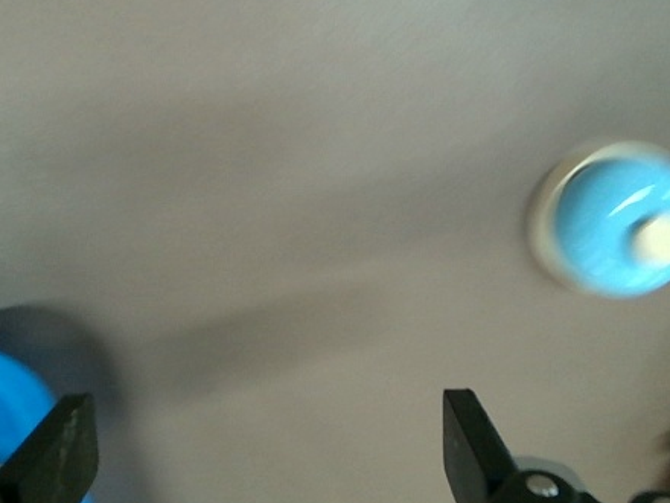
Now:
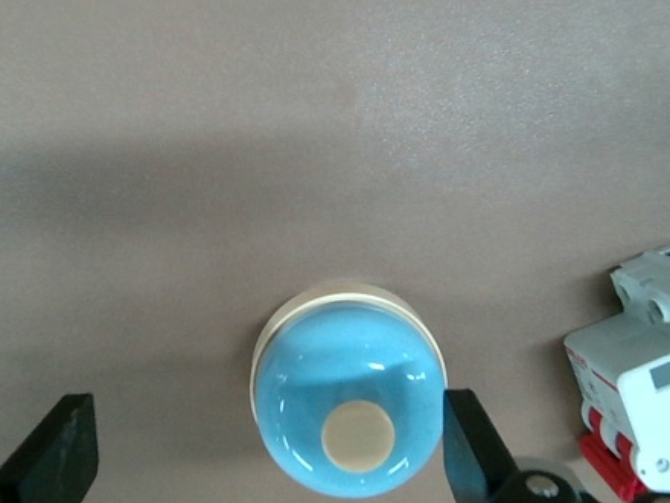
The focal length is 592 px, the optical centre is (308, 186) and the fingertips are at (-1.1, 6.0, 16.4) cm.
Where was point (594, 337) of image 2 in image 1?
out of view
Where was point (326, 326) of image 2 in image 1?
[611, 176]
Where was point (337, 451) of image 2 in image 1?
[651, 253]
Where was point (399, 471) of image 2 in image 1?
out of view
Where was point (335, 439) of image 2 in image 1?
[648, 245]
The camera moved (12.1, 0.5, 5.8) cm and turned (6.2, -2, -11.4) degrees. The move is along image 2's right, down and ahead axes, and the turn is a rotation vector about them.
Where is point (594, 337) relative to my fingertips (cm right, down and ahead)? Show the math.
Same point in image 1: out of view, so can't triangulate
Depth ≈ 18.9 cm
Right of the camera = (x − centre x) × depth / focal length = (594 − 308) × 18.9 / 592 = 9.1 cm
Down from the camera = (y − centre y) × depth / focal length = (337 − 186) × 18.9 / 592 = 4.8 cm
From the fingertips = (right, down, depth) − fingertips = (9.1, 4.8, 18.9) − (-1.1, 6.0, 16.4) = (10.2, -1.2, 2.5) cm
Between the fingers? no
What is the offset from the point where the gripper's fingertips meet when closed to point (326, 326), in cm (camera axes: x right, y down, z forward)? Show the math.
Same point in image 1: (611, 176)
Lens distortion: small
Corrected for the turn = (611, 176) rotated by (-6.2, 2, 11.4) degrees = (630, 304)
Shift in x = 630 − 326 = 304 px
Pixels from centre = 630 − 308 = 322 px
Depth = (focal length × move right − pixels from centre × move ahead) / shift = (592 × 12.1 − 322 × 5.8) / 304 = (7163.2 − 1867.6) / 304 = 5295.6 / 304 = 17.4 cm
Right of the camera = (x − centre x) × depth / focal length = (326 − 308) × 17.4 / 592 = 0.5 cm
Down from the camera = (y − centre y) × depth / focal length = (326 − 186) × 17.4 / 592 = 4.1 cm
From the fingertips = (right, down, depth) − fingertips = (0.5, 4.1, 17.4) − (-1.1, 6.0, 16.4) = (1.6, -1.9, 1.0) cm
Between the fingers? maybe
